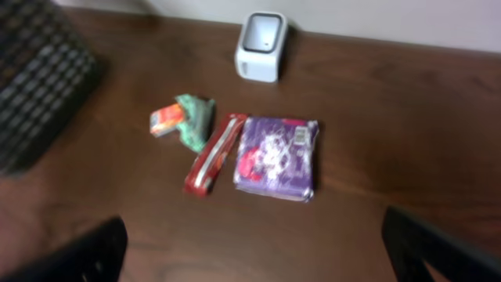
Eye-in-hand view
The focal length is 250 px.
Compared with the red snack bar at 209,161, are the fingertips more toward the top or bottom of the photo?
Bottom.
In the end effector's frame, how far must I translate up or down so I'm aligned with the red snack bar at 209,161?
Down: 153 mm.
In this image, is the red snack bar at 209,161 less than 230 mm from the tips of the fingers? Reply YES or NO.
NO.
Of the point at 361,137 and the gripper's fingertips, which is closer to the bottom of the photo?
The gripper's fingertips.
